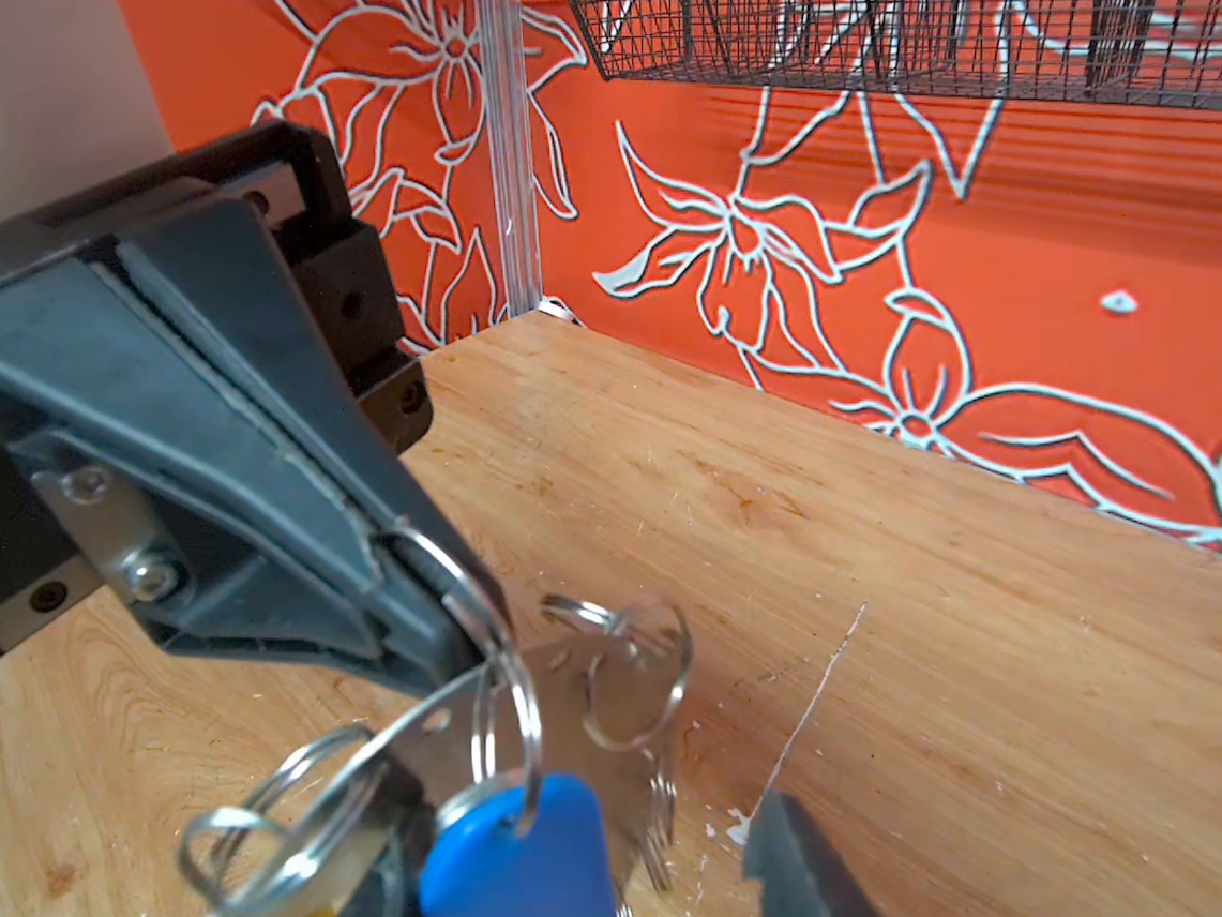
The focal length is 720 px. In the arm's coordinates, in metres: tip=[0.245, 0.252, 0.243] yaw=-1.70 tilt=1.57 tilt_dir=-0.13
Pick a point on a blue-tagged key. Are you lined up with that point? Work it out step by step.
Blue-tagged key: at (515, 897)
Going straight down, the gripper lands at: (594, 834)
Offset right in the image ≈ -0.009 m
Offset up in the image ≈ -0.011 m
Image right, in the arm's axes = (cos(yaw), sin(yaw)) = (cos(-1.70), sin(-1.70)) = (-0.129, -0.992)
Image up, in the arm's axes = (-sin(yaw), cos(yaw)) = (0.992, -0.129)
Move = offset right × image right + offset up × image up = -0.009 × (-0.129, -0.992) + (-0.011) × (0.992, -0.129) = (-0.010, 0.010) m
New position = tip + move = (0.245, 0.252) + (-0.010, 0.010) = (0.235, 0.262) m
Distance to move = √((-0.010)² + 0.010²) = 0.014 m
Lined up (within 0.02 m)? 0.014 < 0.02, so yes
